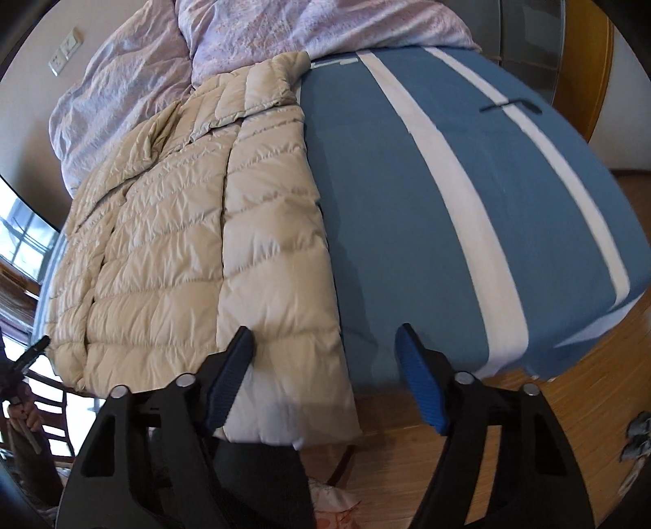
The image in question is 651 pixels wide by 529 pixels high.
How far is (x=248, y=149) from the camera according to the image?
0.193 meters

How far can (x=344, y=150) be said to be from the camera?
0.206m

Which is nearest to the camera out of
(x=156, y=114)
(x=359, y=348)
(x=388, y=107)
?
(x=359, y=348)

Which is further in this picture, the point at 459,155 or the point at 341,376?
the point at 459,155

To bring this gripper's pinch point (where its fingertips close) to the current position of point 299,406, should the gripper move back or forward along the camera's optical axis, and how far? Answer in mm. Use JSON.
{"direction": "back", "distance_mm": 28}

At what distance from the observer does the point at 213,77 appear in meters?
0.367

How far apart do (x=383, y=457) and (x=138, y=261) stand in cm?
83.6

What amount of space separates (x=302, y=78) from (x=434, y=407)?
43.7 cm

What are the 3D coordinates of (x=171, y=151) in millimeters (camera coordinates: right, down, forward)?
(-209, -153, 266)

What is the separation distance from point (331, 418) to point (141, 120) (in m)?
0.692

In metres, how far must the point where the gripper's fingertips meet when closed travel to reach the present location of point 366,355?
0.027

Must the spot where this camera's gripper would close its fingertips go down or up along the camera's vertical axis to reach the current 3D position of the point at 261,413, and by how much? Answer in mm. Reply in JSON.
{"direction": "down", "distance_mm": 36}

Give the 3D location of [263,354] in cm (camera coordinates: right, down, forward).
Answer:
(-3.0, 4.4, 11.5)

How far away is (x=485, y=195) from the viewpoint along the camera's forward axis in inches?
6.11

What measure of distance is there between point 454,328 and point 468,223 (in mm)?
73

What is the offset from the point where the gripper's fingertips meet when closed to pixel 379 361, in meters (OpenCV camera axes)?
(0.029, 0.017, 0.000)

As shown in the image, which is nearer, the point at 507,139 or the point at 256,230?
the point at 256,230

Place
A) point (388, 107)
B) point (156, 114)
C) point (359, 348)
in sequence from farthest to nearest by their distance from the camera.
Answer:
point (156, 114), point (388, 107), point (359, 348)

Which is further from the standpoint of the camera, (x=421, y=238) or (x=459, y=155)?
(x=459, y=155)

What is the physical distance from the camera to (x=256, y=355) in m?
0.115

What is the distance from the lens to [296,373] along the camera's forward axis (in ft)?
0.351

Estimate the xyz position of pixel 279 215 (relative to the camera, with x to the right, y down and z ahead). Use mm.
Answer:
(-28, -29, 147)

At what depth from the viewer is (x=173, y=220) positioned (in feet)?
0.596

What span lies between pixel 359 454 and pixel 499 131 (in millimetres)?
879

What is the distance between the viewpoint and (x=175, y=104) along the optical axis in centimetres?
29.1

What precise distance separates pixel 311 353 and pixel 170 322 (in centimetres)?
10.3

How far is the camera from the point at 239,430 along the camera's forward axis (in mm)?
103
